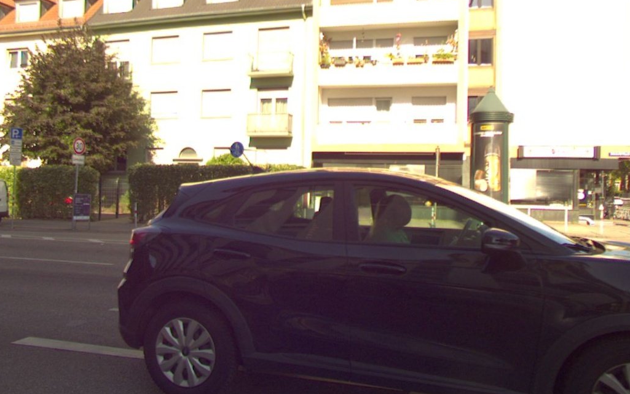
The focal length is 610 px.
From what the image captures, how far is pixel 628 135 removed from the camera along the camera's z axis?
29838 millimetres

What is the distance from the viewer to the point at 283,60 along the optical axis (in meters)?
30.7

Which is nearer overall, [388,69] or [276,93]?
[388,69]

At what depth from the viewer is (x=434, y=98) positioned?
29.7 metres

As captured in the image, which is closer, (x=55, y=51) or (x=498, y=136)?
(x=498, y=136)

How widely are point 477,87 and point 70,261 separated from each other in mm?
24275

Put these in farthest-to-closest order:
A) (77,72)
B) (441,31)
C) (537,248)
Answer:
(441,31), (77,72), (537,248)

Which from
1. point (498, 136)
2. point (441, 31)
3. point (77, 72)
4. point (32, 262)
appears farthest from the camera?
point (441, 31)

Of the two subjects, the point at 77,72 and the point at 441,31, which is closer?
the point at 77,72

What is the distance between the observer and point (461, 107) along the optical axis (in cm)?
2821

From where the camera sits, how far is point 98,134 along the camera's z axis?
1136 inches

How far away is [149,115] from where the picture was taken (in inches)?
1284

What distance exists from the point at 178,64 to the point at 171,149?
4454 mm

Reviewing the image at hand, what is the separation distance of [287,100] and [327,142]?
3271 mm

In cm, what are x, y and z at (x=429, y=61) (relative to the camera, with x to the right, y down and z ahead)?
(519, -610, 2865)

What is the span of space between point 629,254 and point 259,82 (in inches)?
1110

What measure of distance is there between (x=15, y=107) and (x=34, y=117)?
351 centimetres

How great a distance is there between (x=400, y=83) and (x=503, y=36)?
6.18 meters

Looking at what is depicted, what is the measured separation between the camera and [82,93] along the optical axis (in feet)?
94.1

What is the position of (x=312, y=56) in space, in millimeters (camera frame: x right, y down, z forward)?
(-136, -6596, 29360)

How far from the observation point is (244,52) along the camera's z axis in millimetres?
31130

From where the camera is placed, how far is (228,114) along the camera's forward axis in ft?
103

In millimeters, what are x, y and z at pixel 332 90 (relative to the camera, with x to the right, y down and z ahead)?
(803, -5164, 30405)
